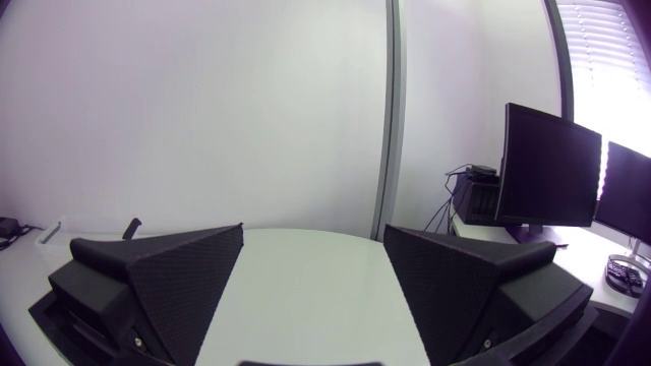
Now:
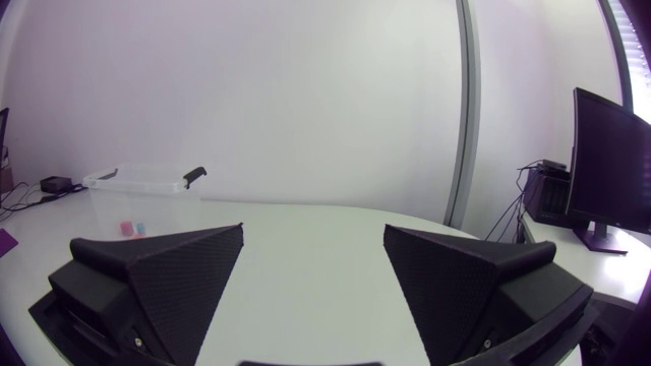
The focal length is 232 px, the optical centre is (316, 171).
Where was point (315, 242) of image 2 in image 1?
[249, 274]
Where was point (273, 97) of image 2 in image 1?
[195, 129]
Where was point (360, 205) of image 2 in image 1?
[288, 226]
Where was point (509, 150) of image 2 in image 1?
[435, 157]
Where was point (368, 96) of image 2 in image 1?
[290, 121]
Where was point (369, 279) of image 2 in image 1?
[301, 307]
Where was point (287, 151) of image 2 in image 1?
[213, 183]
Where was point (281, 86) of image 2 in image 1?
[203, 118]
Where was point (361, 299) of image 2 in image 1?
[296, 328]
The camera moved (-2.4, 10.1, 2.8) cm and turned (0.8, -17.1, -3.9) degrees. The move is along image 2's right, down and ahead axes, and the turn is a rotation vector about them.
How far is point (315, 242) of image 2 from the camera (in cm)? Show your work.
Same point in image 1: (249, 274)
Lens distortion: too large to triangulate
Depth ~ 55.2 cm
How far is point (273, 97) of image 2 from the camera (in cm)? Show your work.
Same point in image 1: (195, 129)
Lens distortion: too large to triangulate
Depth ~ 72.0 cm
